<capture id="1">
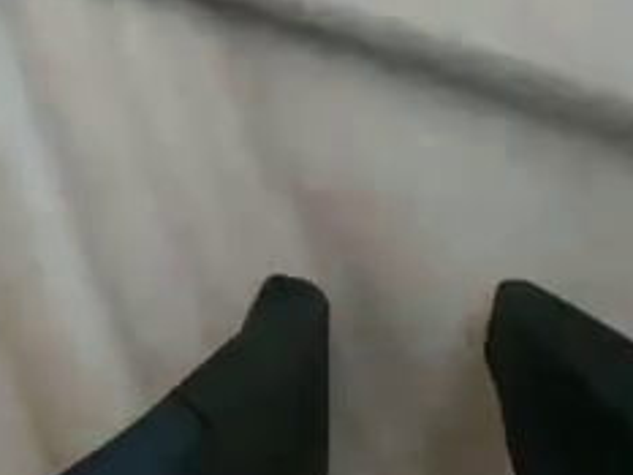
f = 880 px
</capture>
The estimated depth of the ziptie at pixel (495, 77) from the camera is 10 cm.
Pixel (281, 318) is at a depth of 9 cm.
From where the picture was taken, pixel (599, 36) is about 10 cm away.
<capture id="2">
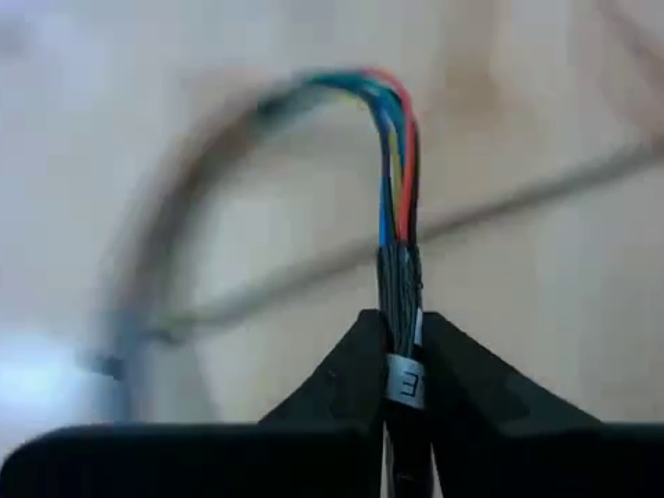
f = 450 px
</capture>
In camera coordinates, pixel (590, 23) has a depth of 20 cm.
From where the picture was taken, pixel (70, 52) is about 30 cm away.
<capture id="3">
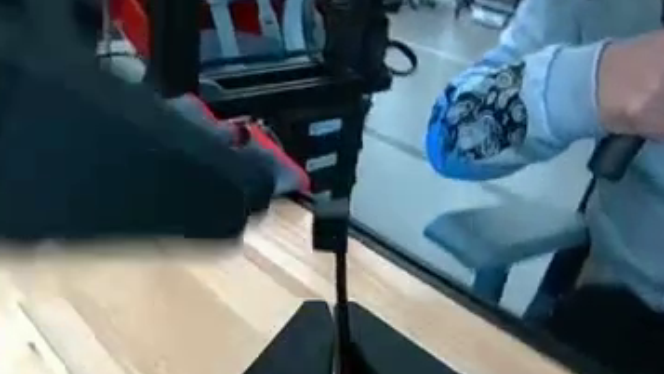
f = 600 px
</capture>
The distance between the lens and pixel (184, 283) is 32 cm.
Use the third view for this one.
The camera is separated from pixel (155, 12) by 47 cm.
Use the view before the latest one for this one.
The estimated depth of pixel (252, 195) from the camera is 21 cm.
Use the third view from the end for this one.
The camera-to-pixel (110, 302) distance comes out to 9 cm.
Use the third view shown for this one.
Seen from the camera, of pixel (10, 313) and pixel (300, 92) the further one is pixel (300, 92).
